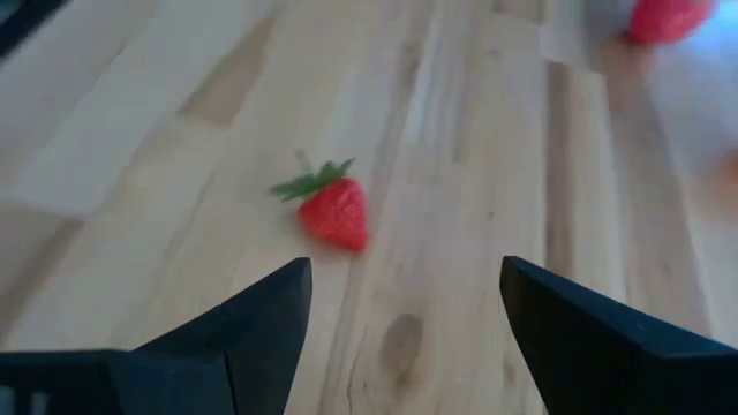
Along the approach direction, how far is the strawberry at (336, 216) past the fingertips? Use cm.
Only counting the approach direction, the strawberry at (336, 216) is forward of the fingertip plane by 6.0 cm.
